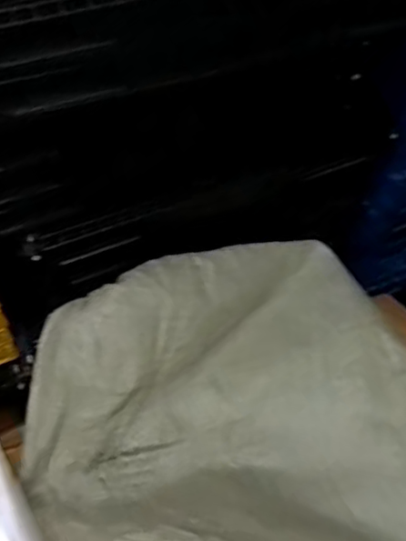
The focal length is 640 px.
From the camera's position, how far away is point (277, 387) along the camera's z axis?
638mm

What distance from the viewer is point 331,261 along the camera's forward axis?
71.2cm

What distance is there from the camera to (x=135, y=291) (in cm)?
57.1

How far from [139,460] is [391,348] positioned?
0.271 m

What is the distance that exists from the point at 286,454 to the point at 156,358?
148 millimetres

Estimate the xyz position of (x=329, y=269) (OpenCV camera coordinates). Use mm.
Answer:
(135, -3, 706)

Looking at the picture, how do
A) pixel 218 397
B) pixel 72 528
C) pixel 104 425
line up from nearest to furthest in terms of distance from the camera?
pixel 72 528
pixel 104 425
pixel 218 397

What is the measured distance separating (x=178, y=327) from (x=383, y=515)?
0.763 ft

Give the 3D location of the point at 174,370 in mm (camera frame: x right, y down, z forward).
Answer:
(-28, 91, 605)

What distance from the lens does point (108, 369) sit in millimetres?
554

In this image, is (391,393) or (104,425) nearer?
(104,425)

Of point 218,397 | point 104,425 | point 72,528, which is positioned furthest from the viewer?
point 218,397

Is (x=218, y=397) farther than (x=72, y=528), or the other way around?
(x=218, y=397)

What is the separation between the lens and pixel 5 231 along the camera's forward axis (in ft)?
1.902

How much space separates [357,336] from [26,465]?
13.38 inches

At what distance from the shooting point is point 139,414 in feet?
1.949

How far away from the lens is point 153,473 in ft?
1.933

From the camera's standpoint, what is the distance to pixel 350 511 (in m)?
0.595

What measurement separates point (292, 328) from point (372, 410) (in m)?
0.104

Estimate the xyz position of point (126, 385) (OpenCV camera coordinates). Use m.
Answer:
(-0.066, 0.098, 0.561)

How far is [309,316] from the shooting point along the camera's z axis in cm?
67.5

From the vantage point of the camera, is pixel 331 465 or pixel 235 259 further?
pixel 235 259

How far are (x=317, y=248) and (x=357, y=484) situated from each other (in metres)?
0.240
